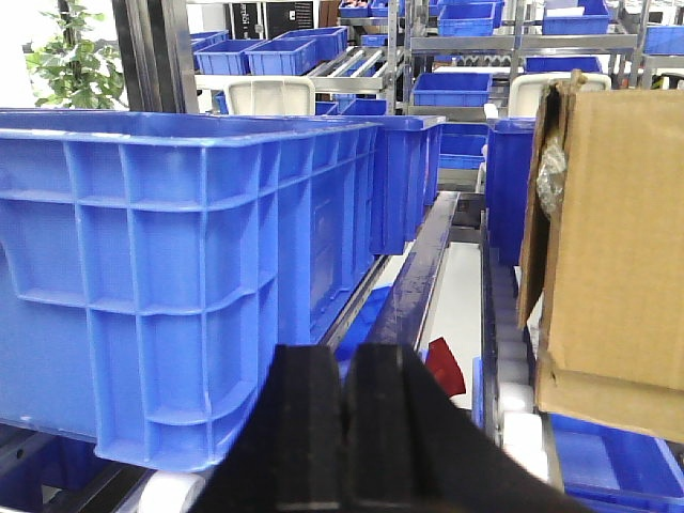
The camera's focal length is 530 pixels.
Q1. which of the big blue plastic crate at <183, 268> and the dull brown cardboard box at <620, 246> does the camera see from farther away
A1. the dull brown cardboard box

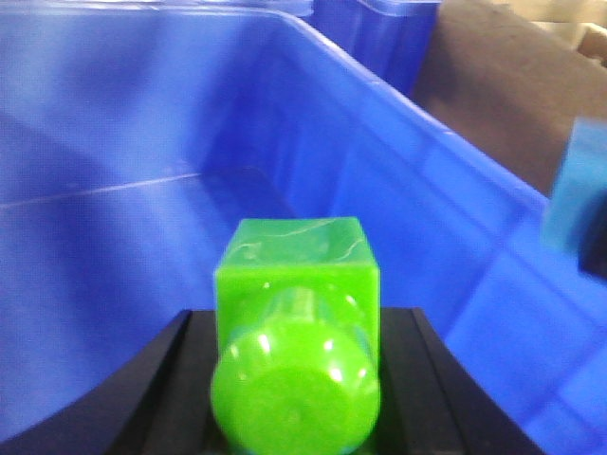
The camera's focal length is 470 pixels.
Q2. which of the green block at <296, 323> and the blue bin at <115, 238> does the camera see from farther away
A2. the blue bin

